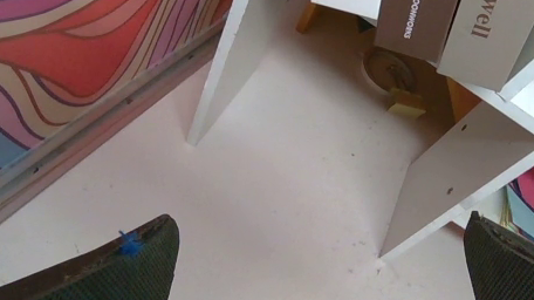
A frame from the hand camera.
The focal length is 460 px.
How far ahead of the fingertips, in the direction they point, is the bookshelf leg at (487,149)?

About 198 millimeters

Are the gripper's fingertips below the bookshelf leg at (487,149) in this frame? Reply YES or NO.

YES

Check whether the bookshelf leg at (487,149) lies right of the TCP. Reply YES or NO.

YES

